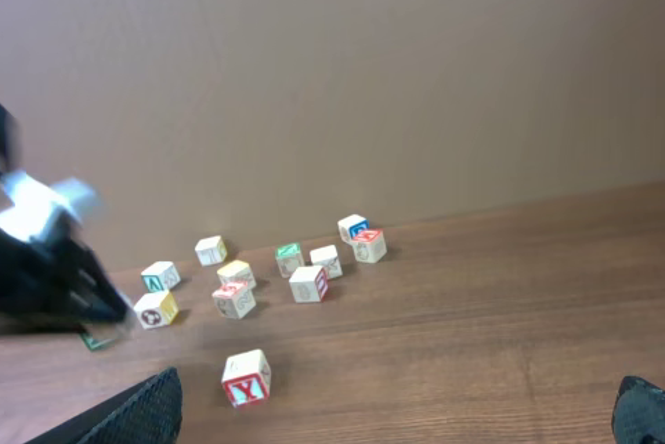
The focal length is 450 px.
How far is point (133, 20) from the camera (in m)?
0.533
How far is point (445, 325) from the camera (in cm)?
41.7
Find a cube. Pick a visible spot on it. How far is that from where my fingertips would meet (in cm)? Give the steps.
Where the fingertips would meet: pixel (396, 397), depth ≈ 9.5 cm
Cube: pixel (246, 367), depth ≈ 37.0 cm
Ahead = object depth - fingertip depth = 37.0 - 9.5 = 27.5 cm
Right of the fingertips ≈ -12.5 cm
Down from the fingertips ≈ 7.6 cm
Straight-line distance = √(ahead² + right² + down²) = √(27.5² + (-12.5)² + 7.6²) = 31.1 cm
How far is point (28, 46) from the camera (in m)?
0.547
